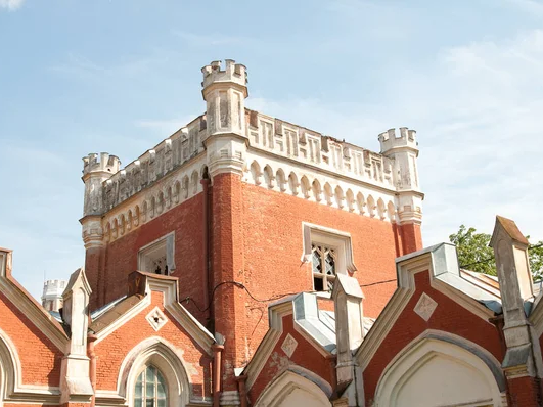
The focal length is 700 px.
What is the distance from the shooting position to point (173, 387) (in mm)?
16012

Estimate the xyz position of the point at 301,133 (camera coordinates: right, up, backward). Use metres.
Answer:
(0.87, 2.07, -20.77)

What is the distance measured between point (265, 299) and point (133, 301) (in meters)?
3.58

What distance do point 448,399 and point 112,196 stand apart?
13.9 metres

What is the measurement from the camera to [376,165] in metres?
22.5

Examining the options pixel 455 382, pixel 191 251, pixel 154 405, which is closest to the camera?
pixel 455 382

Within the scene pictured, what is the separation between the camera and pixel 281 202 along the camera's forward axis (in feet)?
63.9

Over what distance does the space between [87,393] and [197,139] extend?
27.2 feet

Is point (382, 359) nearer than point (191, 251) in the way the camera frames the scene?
Yes

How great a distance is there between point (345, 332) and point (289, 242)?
500 cm

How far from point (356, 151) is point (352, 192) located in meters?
1.49

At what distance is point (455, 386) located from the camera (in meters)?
12.8

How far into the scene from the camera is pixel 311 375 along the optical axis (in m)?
15.1

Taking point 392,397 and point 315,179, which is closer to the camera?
point 392,397

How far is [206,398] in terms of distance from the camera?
53.5 feet

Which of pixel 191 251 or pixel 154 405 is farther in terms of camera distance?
pixel 191 251

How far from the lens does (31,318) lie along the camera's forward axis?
560 inches

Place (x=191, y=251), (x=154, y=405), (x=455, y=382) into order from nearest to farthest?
1. (x=455, y=382)
2. (x=154, y=405)
3. (x=191, y=251)

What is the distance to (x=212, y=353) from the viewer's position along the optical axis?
16760 millimetres

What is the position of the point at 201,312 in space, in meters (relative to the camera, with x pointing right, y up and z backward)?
(-1.76, -2.75, -17.75)

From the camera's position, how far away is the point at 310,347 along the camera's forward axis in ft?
50.1

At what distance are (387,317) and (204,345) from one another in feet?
16.1

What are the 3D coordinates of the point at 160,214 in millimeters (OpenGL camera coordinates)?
(-3300, -318, -20760)
